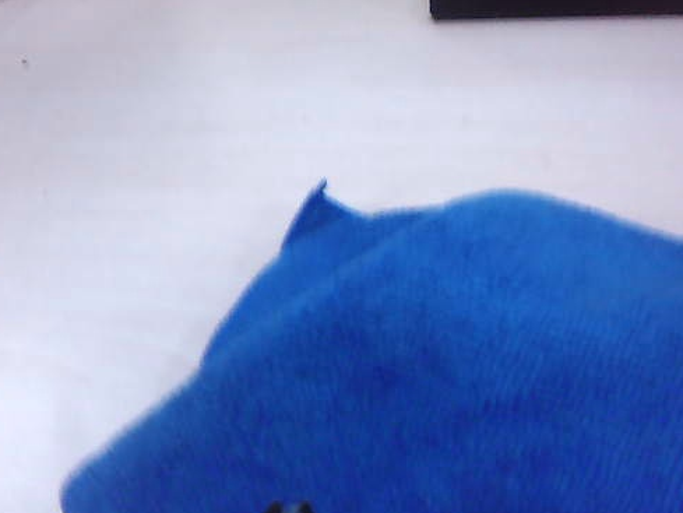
The camera's distance to the rag seen at (493, 378) comes out to 131 millimeters.
The 3D distance between the rag seen at (493, 378) and the spot at pixel (467, 56) comes to 226 millimeters.
In this image, the depth of the spot at pixel (69, 31) is roughly 381 millimeters.
Of the spot at pixel (407, 477) and the spot at pixel (226, 62), nearest the camera position is the spot at pixel (407, 477).
The camera sees the spot at pixel (118, 253) at a depth of 255 millimeters.
Of the spot at pixel (467, 56) and the spot at pixel (288, 207), the camera is farther from the spot at pixel (467, 56).
The segment joining the spot at pixel (226, 62) and the spot at pixel (651, 136) has a length of 211 millimeters.
Going straight from the spot at pixel (407, 477) to the spot at pixel (118, 253) covers 166 millimeters.
